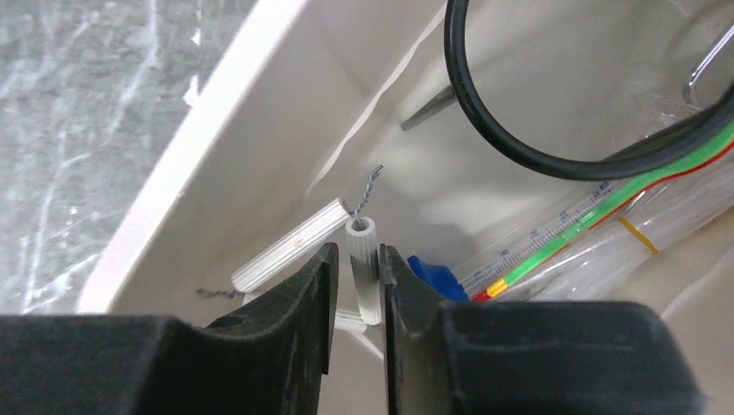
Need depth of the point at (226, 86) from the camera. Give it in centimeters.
9.7 centimeters
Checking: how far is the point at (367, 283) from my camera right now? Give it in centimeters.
13.9 centimeters
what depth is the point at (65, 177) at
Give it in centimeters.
28.1 centimeters
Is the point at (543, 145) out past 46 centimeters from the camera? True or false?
False
